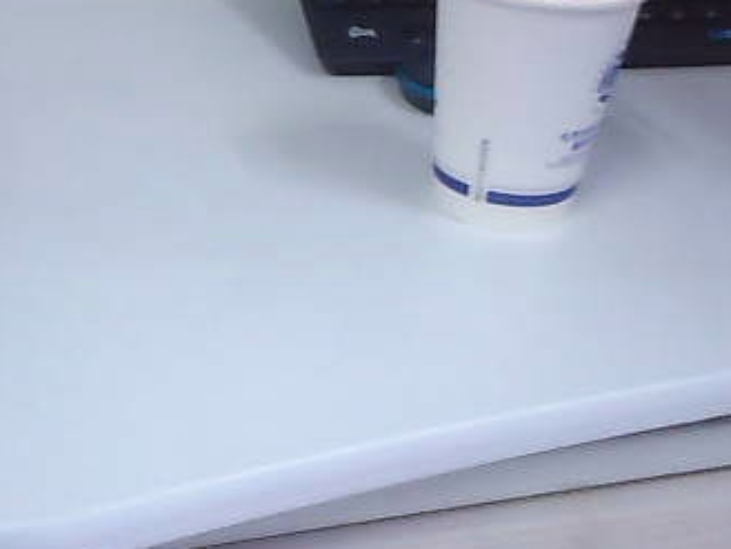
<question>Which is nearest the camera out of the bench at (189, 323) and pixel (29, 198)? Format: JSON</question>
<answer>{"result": "bench at (189, 323)"}</answer>
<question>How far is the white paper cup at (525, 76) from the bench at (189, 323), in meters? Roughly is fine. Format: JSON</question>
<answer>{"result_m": 0.14}</answer>
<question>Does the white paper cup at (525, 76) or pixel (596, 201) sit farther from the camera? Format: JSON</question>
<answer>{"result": "pixel (596, 201)"}</answer>
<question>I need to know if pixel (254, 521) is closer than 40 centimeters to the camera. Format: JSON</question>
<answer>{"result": true}</answer>
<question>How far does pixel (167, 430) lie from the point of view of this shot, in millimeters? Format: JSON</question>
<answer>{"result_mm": 254}</answer>
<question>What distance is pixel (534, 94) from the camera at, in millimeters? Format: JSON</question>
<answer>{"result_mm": 342}</answer>
